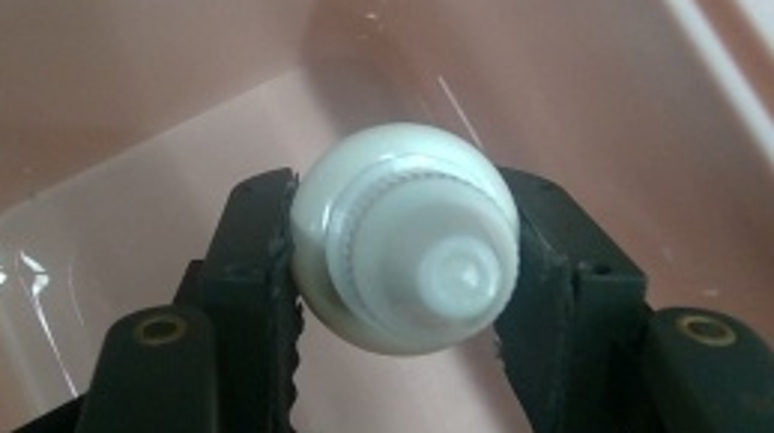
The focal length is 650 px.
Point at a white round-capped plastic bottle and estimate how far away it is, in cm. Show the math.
Location: (404, 213)
Endpoints: (403, 123), (403, 353)
Size in the image = 353 - 123 = 230 px
Real size: about 3.0 cm
Distance = focal length * real size / size in the image = 650 * 3.0 / 230 = 8.5 cm
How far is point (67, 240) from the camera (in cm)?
19.9
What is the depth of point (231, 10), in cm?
15.9
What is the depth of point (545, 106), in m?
0.134
